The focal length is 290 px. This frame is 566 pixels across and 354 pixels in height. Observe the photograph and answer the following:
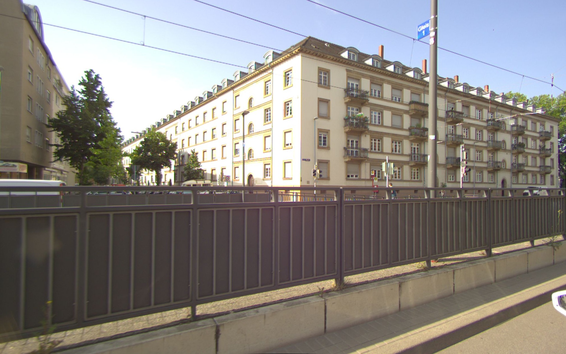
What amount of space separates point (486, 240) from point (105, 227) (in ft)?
33.4

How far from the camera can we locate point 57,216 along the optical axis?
10367 millimetres

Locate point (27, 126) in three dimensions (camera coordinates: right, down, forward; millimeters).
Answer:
(-24769, -4808, 27943)

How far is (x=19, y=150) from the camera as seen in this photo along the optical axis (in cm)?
2529

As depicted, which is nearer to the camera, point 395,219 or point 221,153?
point 395,219

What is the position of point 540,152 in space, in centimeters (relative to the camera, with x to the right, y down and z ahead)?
(4881, -494, 5549)

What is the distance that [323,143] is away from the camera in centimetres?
3136

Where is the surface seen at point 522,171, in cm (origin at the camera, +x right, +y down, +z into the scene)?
(4398, -129, 5387)

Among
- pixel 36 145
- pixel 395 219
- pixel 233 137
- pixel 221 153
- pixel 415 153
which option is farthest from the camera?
pixel 221 153

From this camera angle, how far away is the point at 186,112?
182 ft

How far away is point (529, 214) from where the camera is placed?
5.08m

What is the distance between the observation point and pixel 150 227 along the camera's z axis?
988 centimetres

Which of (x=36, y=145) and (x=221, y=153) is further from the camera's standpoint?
(x=221, y=153)

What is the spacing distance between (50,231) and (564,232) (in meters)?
12.8

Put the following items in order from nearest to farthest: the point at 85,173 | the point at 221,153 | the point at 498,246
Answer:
the point at 498,246
the point at 85,173
the point at 221,153

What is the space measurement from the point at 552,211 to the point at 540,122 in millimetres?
69534

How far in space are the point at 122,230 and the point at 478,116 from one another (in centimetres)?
5317

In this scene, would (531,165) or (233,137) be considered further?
(531,165)

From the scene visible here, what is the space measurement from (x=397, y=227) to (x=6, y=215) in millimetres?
14430

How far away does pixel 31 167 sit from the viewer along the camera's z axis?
1378 inches

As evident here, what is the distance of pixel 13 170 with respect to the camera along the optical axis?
1127 inches

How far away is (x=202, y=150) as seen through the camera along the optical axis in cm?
4953

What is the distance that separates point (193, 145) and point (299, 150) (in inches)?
1152
